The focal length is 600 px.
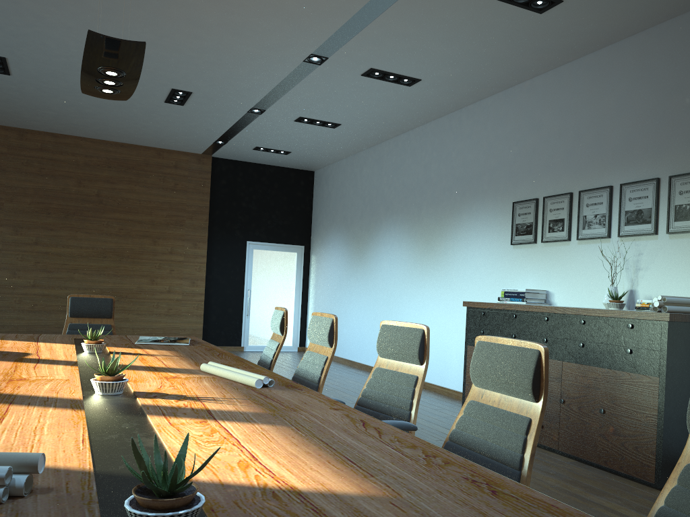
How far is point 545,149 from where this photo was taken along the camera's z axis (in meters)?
6.31

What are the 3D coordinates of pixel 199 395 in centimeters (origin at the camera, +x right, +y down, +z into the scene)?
(-61, 46, 251)

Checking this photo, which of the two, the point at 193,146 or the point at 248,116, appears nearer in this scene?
the point at 248,116

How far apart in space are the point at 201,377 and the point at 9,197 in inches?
339

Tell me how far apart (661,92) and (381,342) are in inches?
145

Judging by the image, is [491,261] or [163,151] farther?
[163,151]

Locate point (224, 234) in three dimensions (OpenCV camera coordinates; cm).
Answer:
(-231, -99, 1149)

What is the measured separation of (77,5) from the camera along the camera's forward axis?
5.35 metres

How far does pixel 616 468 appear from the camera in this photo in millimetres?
4444

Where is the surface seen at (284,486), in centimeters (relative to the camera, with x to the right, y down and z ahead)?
(-14, 47, 141)

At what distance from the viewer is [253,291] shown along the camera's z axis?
1177 centimetres

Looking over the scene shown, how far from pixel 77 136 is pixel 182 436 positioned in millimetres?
9880

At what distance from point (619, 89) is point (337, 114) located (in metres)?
3.84

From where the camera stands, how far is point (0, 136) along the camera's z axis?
979 centimetres

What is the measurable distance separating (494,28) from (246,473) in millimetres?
5058

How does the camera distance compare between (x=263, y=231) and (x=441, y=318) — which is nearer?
(x=441, y=318)

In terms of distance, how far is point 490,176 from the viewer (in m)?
7.12

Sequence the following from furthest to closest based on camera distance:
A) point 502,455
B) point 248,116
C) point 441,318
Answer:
point 248,116 → point 441,318 → point 502,455

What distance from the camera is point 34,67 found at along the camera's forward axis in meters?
7.01

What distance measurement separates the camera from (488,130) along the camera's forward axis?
720 centimetres

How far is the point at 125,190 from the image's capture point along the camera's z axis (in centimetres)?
1062

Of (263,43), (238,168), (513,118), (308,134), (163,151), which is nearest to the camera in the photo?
(263,43)

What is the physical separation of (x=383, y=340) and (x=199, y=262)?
27.9ft
